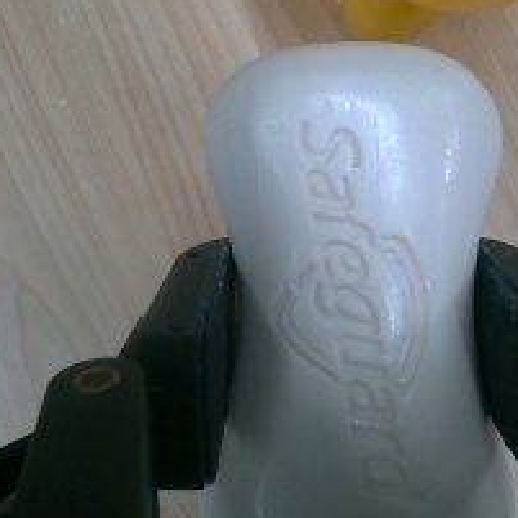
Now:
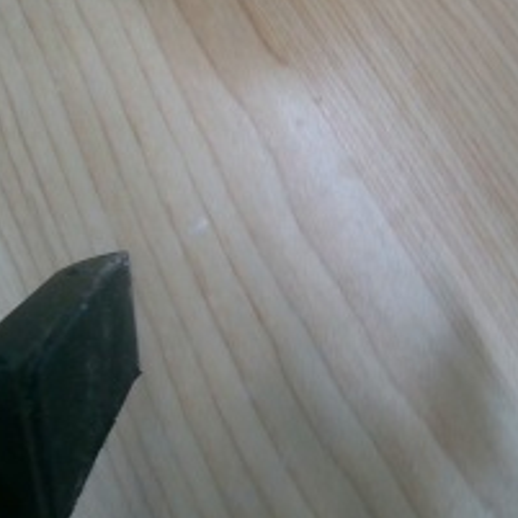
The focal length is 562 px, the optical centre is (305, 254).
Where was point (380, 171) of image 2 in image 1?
hidden
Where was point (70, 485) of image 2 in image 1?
on the gripper
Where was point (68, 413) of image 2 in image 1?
on the gripper
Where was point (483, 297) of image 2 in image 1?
out of view
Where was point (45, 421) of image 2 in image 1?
on the gripper
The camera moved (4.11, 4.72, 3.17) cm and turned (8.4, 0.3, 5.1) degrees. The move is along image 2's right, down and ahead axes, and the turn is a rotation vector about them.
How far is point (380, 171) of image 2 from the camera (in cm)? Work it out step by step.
Same point in image 1: hidden, so can't triangulate
Estimated depth: about 14.0 cm
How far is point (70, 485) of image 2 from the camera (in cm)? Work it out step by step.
Same point in image 1: it moves with the camera, so can't triangulate
Estimated depth: about 7.3 cm
